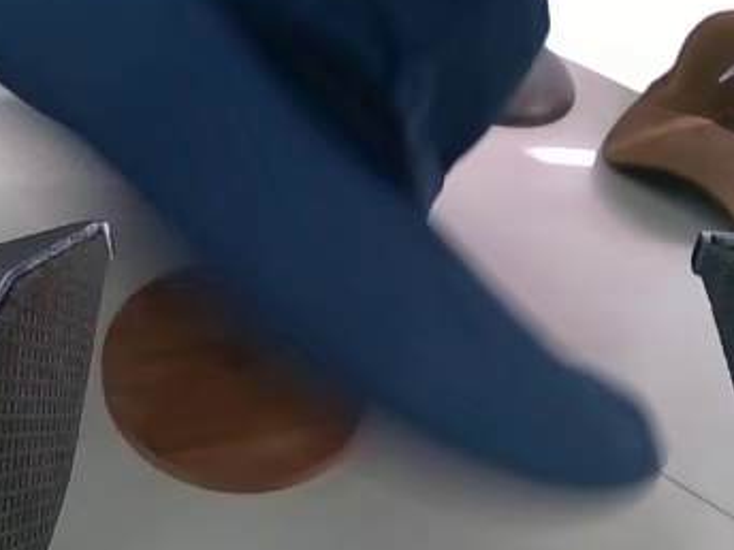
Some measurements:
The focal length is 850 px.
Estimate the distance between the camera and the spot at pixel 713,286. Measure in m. About 0.105m.
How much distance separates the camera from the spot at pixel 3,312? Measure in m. About 0.071m.
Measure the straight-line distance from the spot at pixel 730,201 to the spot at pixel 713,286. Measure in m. About 0.546m.
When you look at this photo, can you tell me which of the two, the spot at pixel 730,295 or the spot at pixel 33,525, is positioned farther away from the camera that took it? The spot at pixel 730,295.
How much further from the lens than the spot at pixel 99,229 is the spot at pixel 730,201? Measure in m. About 0.505m.
